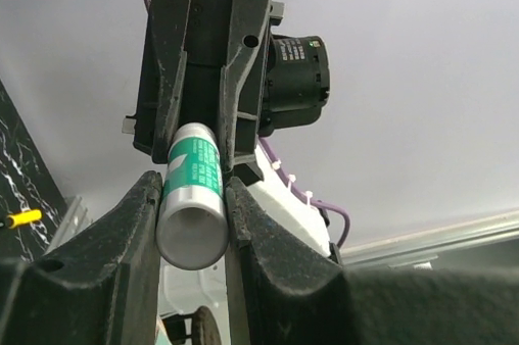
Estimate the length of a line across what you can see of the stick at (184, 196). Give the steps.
Real size ~ 1.6 cm
Edges: (163, 196), (222, 196)
Apparent size = 222 - 163 = 59 px
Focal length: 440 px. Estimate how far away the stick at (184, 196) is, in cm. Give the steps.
Distance from the camera = focal length * real size / apparent size = 440 * 1.6 / 59 = 11.9 cm
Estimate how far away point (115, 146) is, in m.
0.85
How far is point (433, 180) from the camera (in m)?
0.84
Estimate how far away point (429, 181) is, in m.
0.84
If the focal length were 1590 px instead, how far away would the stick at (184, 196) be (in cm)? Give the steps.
Distance from the camera = focal length * real size / apparent size = 1590 * 1.6 / 59 = 43.1 cm
